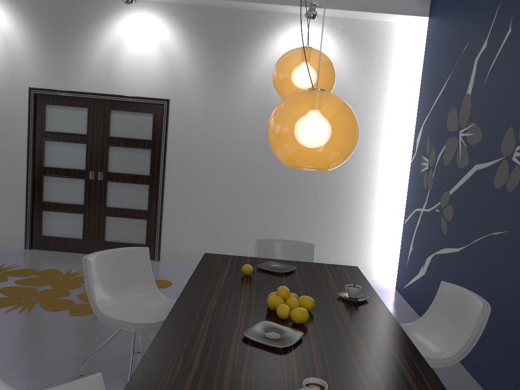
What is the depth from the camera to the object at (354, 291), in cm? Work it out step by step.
Edges: (345, 287), (361, 287)
Real span parallel to the image plane ~ 9.3 cm
Apparent span = 361 - 345 = 16 px
Focal length ~ 450 px
Distance from the camera = focal length * real span / apparent span = 450 * 9.3 / 16 = 261.6 cm
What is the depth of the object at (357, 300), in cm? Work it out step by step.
Edges: (337, 294), (368, 298)
Real span parallel to the image plane ~ 17.7 cm
Apparent span = sqrt((368 - 337)**2 + (298 - 294)**2) = 31 px
Distance from the camera = focal length * real span / apparent span = 450 * 17.7 / 31 = 256.9 cm
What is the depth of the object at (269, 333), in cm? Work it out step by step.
Edges: (248, 328), (296, 342)
Real span parallel to the image plane ~ 21.8 cm
Apparent span = sqrt((296 - 248)**2 + (342 - 328)**2) = 50 px
Distance from the camera = focal length * real span / apparent span = 450 * 21.8 / 50 = 196.2 cm
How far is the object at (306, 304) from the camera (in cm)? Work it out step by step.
Edges: (298, 302), (314, 302)
Real span parallel to the image plane ~ 8.2 cm
Apparent span = 314 - 298 = 16 px
Distance from the camera = focal length * real span / apparent span = 450 * 8.2 / 16 = 230.6 cm
